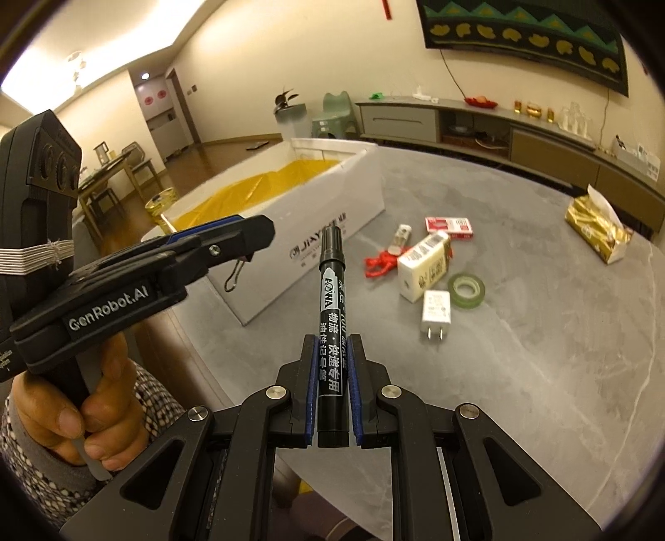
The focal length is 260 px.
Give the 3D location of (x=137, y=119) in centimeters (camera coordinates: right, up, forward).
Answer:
(-317.9, 260.2, 275.7)

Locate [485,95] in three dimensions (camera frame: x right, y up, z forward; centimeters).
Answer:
(103.2, 118.9, 113.9)

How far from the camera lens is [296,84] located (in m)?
2.076

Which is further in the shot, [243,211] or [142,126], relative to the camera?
[142,126]

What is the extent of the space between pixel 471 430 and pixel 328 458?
0.177 m

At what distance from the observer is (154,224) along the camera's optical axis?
192.4 cm

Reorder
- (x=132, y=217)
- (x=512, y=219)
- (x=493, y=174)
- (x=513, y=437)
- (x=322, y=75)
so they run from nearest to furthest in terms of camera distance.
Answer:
1. (x=513, y=437)
2. (x=512, y=219)
3. (x=493, y=174)
4. (x=322, y=75)
5. (x=132, y=217)

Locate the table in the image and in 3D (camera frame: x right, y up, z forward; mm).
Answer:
(520,354), at (197, -81, 201)

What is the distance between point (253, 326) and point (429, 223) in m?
0.284

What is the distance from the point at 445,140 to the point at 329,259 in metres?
1.662

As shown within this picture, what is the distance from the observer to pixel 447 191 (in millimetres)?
435

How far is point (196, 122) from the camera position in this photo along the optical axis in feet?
13.216

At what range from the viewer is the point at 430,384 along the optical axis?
0.210 metres

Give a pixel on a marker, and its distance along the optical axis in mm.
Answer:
[331, 316], 124 mm

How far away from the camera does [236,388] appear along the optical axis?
24.6 centimetres

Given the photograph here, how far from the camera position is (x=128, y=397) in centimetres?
10.2

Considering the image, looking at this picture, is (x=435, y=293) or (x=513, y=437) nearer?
(x=513, y=437)

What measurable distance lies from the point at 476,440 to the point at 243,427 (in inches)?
2.47

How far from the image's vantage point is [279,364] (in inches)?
10.25
